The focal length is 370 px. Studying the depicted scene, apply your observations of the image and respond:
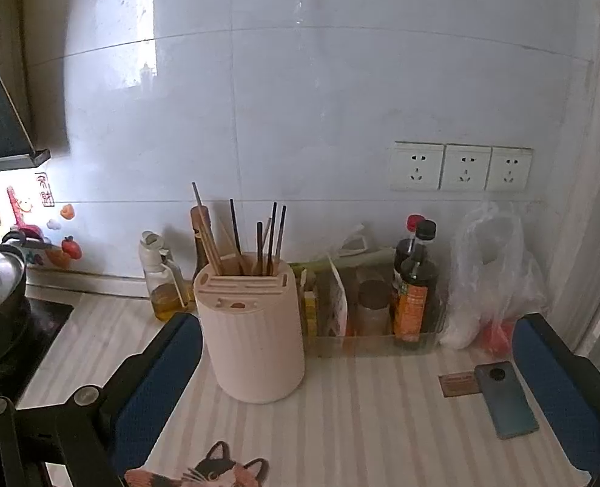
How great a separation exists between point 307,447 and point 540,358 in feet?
1.656

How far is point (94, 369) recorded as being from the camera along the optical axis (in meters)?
0.617

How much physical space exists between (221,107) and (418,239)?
0.382 meters

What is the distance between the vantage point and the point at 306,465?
0.480 meters

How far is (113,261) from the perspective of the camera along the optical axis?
0.768m

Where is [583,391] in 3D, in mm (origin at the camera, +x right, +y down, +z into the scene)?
(64, 37, 64)

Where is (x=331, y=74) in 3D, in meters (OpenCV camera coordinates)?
(0.043, -0.258, 0.533)

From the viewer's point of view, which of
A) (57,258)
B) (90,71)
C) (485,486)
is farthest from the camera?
(57,258)

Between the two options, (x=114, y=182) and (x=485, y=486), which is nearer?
(x=485, y=486)

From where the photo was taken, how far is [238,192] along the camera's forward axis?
2.155 feet

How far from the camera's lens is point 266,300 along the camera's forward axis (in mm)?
493

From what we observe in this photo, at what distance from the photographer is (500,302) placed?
56.9 centimetres

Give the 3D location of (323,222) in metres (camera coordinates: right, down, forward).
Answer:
(0.042, -0.037, 0.679)

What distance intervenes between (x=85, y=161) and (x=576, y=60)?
0.928 meters

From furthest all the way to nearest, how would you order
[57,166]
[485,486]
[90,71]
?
[57,166] > [90,71] > [485,486]

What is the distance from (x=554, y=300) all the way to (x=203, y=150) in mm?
701

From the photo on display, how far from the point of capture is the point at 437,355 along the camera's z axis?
0.644 m

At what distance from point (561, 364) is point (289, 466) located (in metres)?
0.506

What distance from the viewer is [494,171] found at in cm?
59.8

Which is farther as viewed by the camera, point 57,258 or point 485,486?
point 57,258

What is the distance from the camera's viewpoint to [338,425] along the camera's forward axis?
537mm

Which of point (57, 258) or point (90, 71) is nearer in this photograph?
point (90, 71)

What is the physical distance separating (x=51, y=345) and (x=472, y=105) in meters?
0.937
